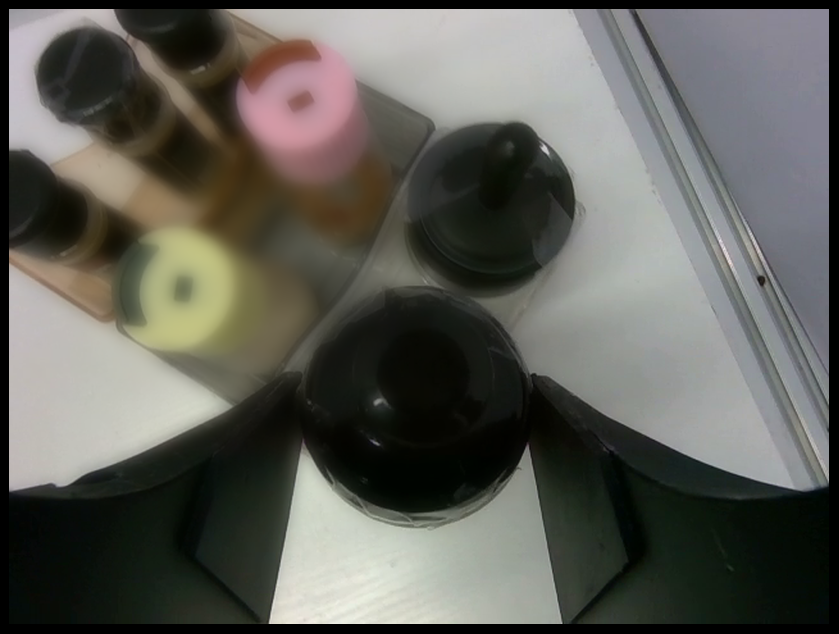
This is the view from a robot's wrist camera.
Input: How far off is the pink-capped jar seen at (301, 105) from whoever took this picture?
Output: ~7.5 inches
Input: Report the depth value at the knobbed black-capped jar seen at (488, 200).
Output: ~6.7 inches
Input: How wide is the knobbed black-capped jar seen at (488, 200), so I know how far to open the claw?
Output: ~2.4 inches
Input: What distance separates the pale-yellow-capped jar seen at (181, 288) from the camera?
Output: ~7.2 inches
